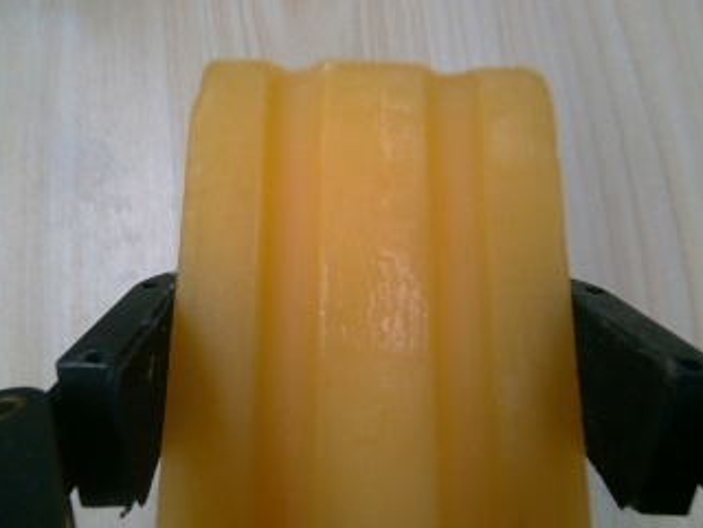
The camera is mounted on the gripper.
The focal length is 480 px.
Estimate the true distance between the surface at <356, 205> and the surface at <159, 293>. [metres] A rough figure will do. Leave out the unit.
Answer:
0.04
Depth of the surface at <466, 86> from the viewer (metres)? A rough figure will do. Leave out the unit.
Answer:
0.10
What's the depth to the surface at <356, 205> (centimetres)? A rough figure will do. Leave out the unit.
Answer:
8
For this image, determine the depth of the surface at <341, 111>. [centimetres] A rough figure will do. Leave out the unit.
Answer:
8
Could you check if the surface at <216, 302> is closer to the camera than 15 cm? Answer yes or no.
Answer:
yes
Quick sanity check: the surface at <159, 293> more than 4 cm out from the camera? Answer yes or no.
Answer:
yes
